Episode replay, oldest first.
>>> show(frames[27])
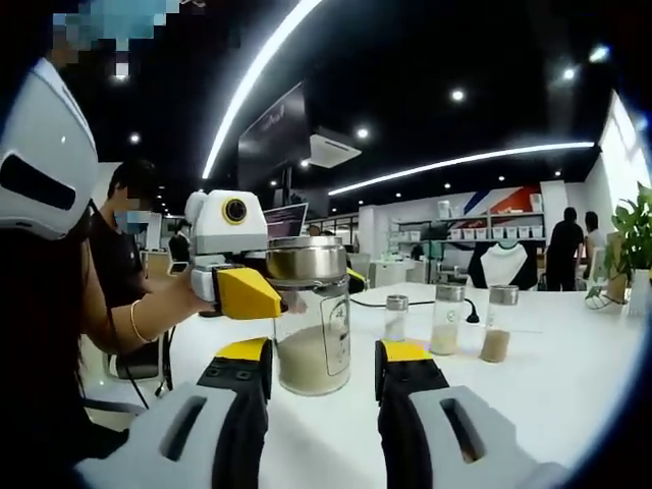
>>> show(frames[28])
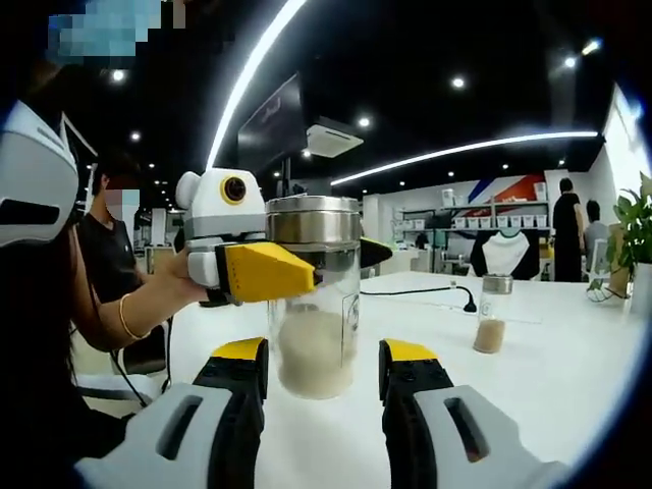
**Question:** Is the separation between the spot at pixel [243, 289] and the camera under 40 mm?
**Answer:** No.

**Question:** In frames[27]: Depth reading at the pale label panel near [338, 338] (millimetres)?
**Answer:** 101

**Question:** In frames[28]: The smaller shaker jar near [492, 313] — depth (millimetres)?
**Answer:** 238

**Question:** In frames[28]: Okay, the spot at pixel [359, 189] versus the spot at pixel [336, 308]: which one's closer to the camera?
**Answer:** spot at pixel [336, 308]

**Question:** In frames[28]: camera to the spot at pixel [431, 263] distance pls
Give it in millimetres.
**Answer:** 3963

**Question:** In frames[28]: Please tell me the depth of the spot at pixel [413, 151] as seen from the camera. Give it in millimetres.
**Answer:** 3904

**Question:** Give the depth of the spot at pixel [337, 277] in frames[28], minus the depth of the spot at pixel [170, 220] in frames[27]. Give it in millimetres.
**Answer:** -4892

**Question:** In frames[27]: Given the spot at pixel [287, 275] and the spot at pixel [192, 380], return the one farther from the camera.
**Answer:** spot at pixel [192, 380]

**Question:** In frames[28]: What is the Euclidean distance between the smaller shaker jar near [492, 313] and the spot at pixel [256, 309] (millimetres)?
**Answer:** 509

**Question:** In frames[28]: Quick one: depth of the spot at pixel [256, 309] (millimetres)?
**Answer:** 511

